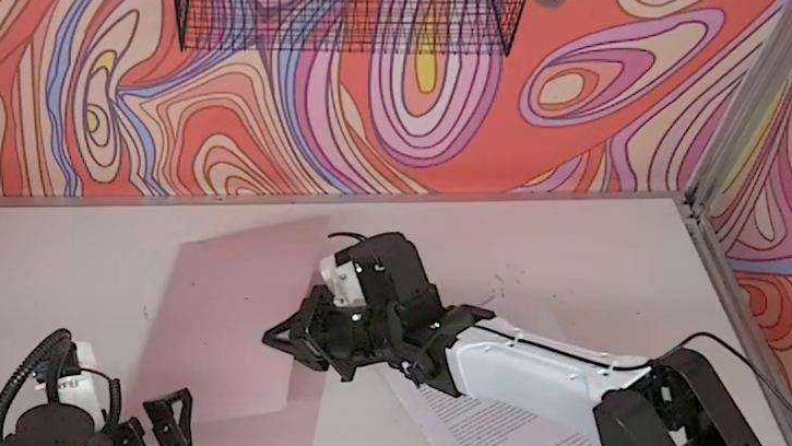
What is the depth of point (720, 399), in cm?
55.4
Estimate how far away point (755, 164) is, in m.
1.166
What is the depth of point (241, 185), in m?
1.266
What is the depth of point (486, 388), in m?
0.690
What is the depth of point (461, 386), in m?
0.712
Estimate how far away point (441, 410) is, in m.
0.998
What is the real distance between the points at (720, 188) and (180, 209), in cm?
84.2
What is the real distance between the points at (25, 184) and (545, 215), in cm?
82.0
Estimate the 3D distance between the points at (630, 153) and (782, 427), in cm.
45.3
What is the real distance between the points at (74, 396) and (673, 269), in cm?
88.9
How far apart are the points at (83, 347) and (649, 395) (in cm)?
46.0
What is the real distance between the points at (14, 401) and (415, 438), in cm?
55.2
